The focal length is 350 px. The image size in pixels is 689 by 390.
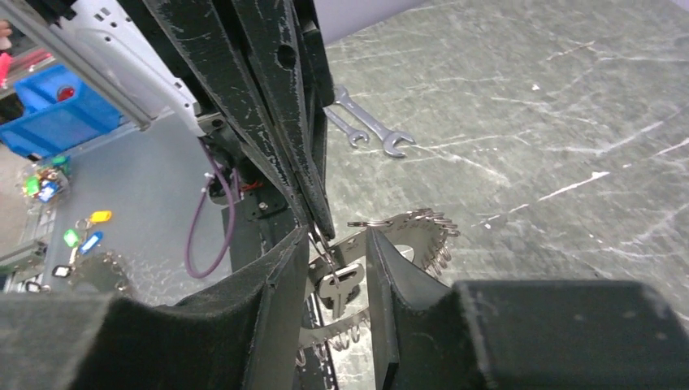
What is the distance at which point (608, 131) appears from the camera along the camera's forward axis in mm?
498

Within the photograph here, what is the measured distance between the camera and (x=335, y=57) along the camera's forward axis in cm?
73.5

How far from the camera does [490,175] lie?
1.681ft

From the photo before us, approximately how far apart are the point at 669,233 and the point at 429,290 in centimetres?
49.5

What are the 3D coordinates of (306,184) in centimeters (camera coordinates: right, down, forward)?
(-1.9, -0.4, 15.4)

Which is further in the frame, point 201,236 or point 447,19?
point 447,19

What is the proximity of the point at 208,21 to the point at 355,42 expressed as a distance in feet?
2.19

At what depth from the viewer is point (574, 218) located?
1.487ft

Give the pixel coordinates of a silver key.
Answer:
[342, 284]

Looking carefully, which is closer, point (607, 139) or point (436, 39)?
point (607, 139)

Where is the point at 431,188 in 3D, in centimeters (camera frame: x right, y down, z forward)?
(12.0, -0.7, 52.8)

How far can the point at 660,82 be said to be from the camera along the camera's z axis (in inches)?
20.21

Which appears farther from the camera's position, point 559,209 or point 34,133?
point 34,133

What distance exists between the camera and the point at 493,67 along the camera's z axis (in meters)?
0.61

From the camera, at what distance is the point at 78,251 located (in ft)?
2.13

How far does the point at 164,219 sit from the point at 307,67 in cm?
56.6

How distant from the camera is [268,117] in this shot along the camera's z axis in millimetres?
148

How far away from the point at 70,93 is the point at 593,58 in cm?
111.2
